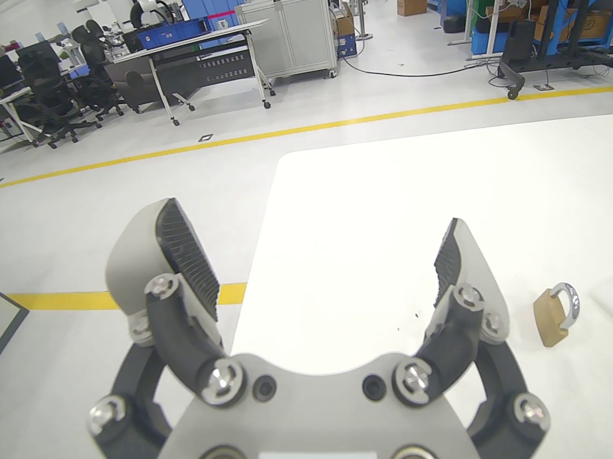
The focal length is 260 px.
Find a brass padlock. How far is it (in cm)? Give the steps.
Position in the image: (552, 321)
Edge pixels: (550, 290), (566, 336)
Apparent size = sqrt((566 - 550)^2 + (336 - 290)^2) = 49 px
Physical size: about 4.1 cm
Distance from the camera = focal length * physical size / apparent size = 260 * 4.1 / 49 = 21.8 cm
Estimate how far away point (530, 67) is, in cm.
202.5
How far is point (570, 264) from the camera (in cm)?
28.0
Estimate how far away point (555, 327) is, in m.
0.22
